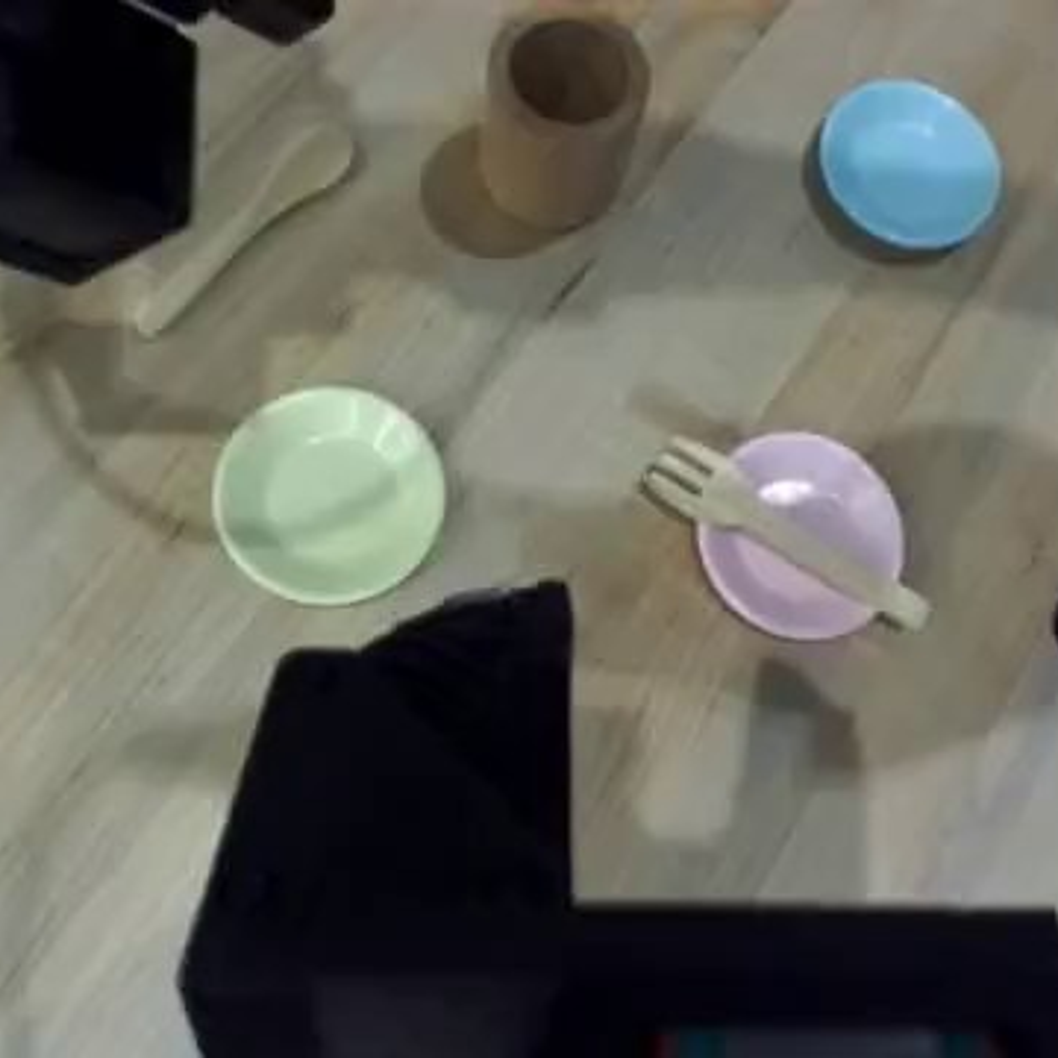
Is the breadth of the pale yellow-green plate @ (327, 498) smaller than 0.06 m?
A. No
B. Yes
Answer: A. No
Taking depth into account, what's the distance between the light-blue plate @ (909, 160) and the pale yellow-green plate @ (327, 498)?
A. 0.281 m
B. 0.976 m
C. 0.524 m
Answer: A. 0.281 m
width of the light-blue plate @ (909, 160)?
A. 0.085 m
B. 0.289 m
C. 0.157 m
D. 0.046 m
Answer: A. 0.085 m
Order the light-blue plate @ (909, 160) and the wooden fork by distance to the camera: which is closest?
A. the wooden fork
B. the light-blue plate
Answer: A. the wooden fork
